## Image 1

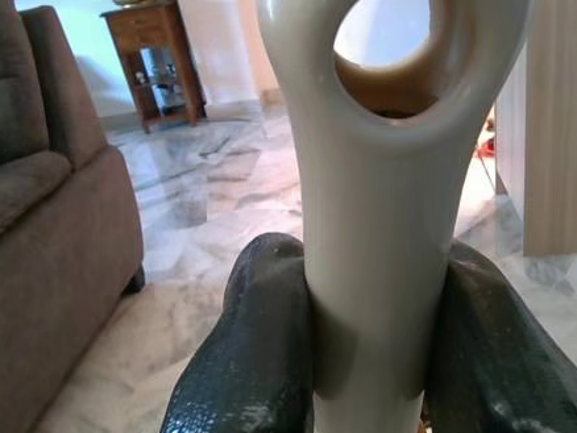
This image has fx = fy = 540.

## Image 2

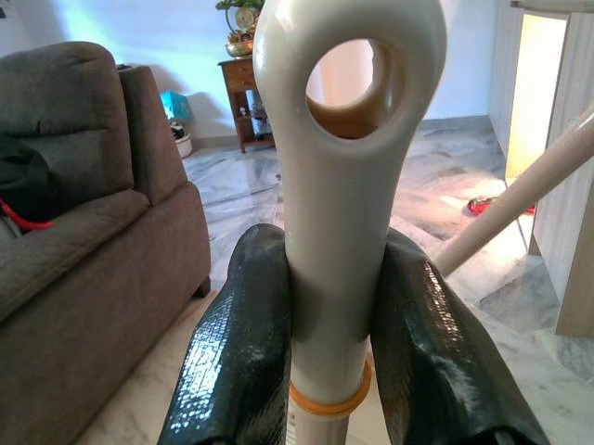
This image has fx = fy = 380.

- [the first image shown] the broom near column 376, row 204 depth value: 6 cm
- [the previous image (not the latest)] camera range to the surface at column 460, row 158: 6 cm
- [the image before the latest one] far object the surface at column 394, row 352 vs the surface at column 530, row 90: the surface at column 530, row 90
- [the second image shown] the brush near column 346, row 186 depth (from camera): 6 cm
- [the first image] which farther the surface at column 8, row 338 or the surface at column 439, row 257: the surface at column 8, row 338
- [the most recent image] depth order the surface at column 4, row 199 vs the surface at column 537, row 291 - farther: the surface at column 537, row 291
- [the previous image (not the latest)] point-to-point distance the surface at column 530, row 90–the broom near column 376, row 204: 123 cm
